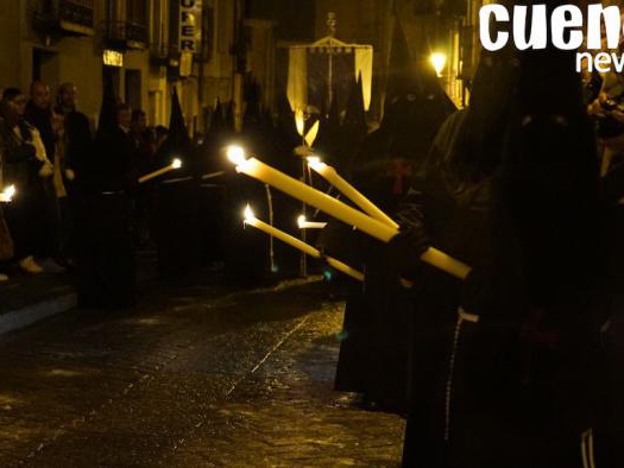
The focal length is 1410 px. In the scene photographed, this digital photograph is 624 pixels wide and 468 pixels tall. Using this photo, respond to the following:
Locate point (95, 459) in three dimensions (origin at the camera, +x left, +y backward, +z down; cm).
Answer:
(110, -715, 114)

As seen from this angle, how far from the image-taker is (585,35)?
8.25m

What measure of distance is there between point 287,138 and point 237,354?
779 centimetres

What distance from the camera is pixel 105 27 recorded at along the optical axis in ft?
103

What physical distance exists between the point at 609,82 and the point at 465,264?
4.79ft

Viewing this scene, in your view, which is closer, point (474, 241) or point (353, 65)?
point (474, 241)

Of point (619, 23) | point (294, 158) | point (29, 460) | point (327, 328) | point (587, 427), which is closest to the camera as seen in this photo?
point (587, 427)

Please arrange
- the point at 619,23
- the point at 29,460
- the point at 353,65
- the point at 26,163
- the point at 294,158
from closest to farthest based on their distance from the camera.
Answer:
the point at 619,23 < the point at 29,460 < the point at 26,163 < the point at 294,158 < the point at 353,65

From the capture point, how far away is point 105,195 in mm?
13557

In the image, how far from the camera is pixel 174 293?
15525 millimetres

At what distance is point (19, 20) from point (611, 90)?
21.5 metres

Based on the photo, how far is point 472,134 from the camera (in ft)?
16.5

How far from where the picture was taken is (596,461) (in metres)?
4.45

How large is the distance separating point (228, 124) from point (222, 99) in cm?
2729

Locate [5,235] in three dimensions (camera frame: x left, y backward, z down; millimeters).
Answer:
(3170, -14530, 18)

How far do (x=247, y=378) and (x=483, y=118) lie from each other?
202 inches

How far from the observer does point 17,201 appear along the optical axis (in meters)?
15.4

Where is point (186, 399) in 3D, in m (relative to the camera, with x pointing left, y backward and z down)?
(0.80, -8.92, 1.05)

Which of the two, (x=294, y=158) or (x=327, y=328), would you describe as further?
(x=294, y=158)

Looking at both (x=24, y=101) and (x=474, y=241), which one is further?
(x=24, y=101)

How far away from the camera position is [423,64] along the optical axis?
807 centimetres

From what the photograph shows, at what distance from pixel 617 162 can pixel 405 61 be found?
3.35 m

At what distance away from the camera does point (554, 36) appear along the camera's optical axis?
4.05 m
